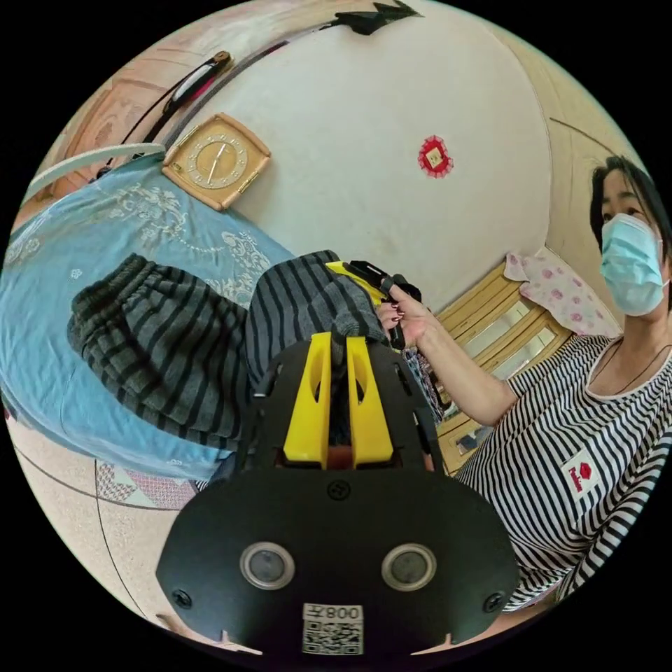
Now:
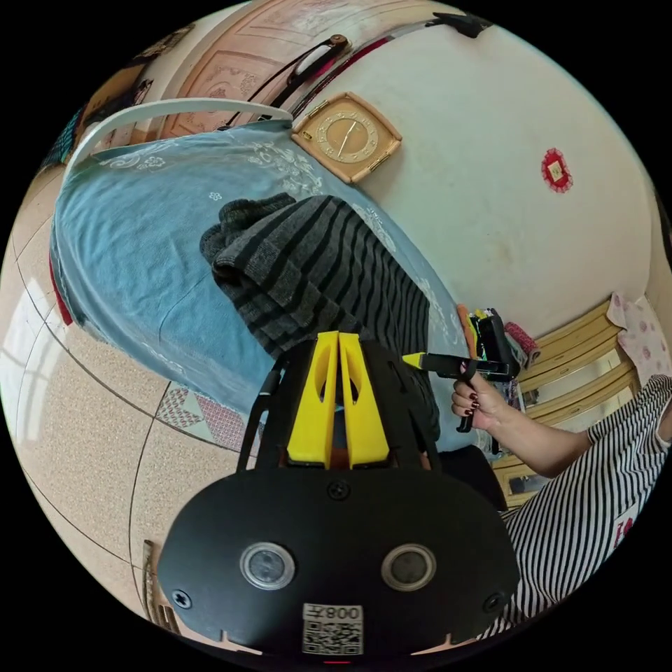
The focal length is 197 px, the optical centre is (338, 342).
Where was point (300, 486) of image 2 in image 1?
on the gripper
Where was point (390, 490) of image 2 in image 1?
on the gripper
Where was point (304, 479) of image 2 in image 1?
on the gripper
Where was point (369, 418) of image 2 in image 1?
moved
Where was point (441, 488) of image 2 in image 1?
on the gripper
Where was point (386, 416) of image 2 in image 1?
on the gripper
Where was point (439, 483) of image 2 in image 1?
on the gripper
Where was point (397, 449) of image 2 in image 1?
on the gripper
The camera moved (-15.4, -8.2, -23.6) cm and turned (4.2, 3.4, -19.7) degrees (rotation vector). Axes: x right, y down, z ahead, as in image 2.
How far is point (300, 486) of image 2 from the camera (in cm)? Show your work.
In image 1: it moves with the camera, so can't triangulate
Depth by eye ≈ 4.8 cm
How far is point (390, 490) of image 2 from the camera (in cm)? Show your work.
In image 1: it moves with the camera, so can't triangulate
Depth by eye ≈ 4.6 cm
